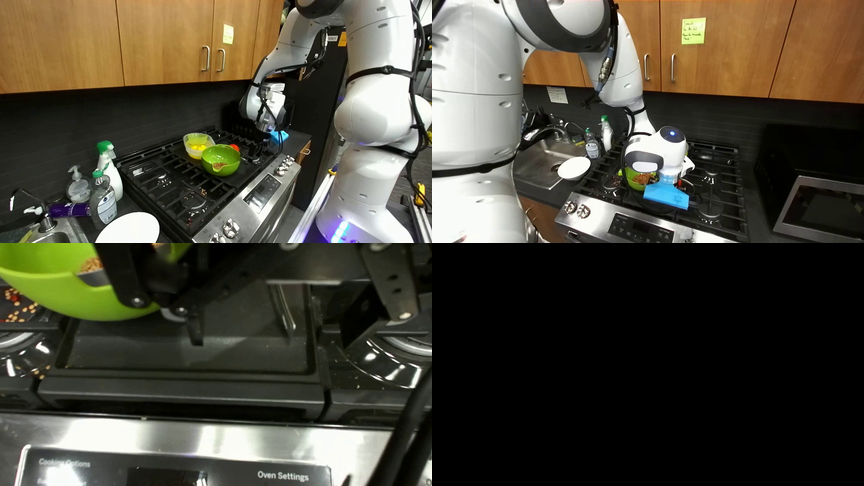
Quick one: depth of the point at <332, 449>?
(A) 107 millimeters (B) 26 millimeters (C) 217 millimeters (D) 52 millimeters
C
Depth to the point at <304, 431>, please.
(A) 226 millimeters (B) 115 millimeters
A
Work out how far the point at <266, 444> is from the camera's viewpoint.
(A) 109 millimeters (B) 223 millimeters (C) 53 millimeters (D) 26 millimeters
B
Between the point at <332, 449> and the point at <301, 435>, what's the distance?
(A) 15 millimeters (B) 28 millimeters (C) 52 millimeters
B
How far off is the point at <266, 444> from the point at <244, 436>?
20 millimeters
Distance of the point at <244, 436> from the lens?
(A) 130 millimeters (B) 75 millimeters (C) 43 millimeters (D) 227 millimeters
D
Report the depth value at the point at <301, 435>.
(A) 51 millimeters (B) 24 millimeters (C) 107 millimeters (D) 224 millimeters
D
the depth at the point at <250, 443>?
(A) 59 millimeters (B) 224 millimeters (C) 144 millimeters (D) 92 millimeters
B
